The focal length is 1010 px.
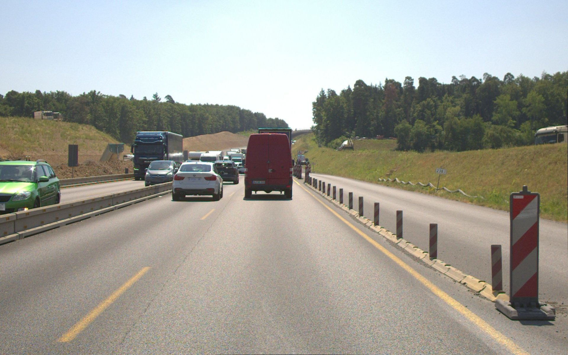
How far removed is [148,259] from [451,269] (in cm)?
467

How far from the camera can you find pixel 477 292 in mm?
11942

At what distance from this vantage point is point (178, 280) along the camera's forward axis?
13059 millimetres

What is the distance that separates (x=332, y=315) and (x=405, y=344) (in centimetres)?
159

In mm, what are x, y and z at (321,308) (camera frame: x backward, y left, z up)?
(-10661, -410, -1401)

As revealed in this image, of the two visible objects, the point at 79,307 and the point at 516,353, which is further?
the point at 79,307

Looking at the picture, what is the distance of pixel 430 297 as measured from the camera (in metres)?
11.5

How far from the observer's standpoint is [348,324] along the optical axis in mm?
9634

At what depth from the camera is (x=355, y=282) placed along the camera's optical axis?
1295cm

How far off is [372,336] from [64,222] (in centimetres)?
1508

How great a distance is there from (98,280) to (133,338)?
410 cm

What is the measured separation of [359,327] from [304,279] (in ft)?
12.2

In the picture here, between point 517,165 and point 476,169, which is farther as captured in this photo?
point 476,169

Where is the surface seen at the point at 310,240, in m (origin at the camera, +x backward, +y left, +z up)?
(-19.71, -0.56, -1.28)

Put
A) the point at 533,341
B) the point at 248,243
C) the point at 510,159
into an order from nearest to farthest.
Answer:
1. the point at 533,341
2. the point at 248,243
3. the point at 510,159

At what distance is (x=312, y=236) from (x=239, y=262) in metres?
5.21

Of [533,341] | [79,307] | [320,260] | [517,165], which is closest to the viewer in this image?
[533,341]

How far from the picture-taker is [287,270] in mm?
14295

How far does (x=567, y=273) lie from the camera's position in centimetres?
1420

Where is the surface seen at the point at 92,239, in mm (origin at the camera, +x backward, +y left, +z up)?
(-19702, 3685, -1259)

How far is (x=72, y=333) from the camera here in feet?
29.4

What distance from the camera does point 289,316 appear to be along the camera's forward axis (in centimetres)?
997

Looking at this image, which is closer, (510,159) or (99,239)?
(99,239)
